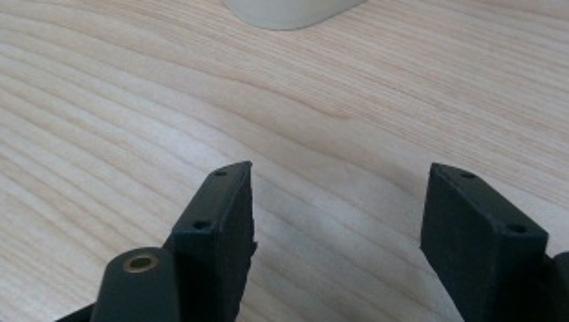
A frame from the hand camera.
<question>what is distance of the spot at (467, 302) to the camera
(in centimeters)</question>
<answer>Approximately 7.5 centimeters.</answer>
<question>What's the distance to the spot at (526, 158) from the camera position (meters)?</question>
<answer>Approximately 0.127 meters.</answer>
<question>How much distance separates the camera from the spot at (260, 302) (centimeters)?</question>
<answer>Approximately 10.8 centimeters.</answer>
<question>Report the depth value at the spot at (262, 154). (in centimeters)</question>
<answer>Approximately 13.3 centimeters.</answer>
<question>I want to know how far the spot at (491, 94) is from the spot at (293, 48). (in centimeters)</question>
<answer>Approximately 7.5 centimeters.</answer>
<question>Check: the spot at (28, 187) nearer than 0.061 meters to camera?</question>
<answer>No.</answer>
